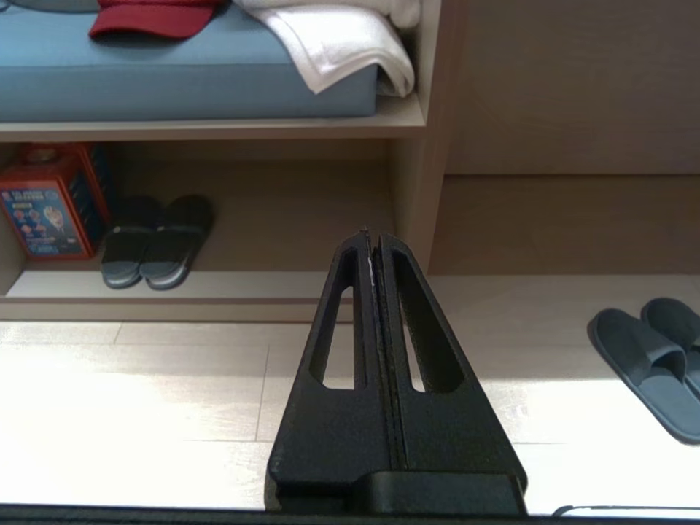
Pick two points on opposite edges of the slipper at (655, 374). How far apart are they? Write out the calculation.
True size ≈ 10.9 cm
Edges: (635, 393), (683, 350)
Size in pixels = √((683 − 635)² + (393 − 350)²) = 64 px
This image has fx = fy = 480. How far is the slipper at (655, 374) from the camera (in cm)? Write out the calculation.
Distance from the camera = focal length × true size / size in pixels = 480 × 10.9 / 64 = 81.8 cm
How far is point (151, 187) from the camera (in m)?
1.179
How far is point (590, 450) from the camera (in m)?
0.761
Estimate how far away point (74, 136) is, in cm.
69.2
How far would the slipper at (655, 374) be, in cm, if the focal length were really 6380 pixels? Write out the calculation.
Distance from the camera = focal length × true size / size in pixels = 6380 × 10.9 / 64 = 1086.6 cm
